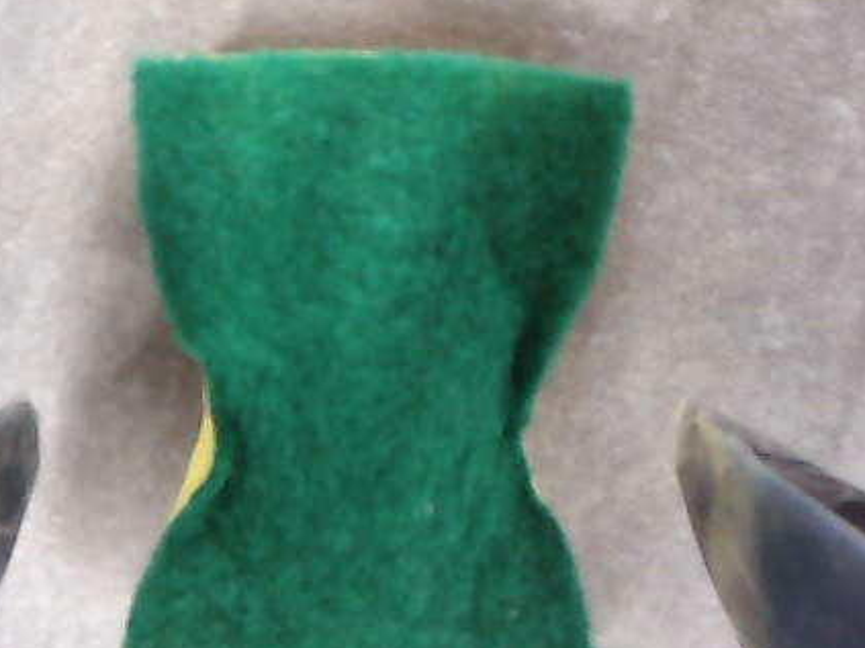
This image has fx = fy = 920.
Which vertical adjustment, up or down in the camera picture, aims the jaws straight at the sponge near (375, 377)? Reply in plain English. From the wrist cam's viewpoint, getting the tool on the sponge near (375, 377) means going up.
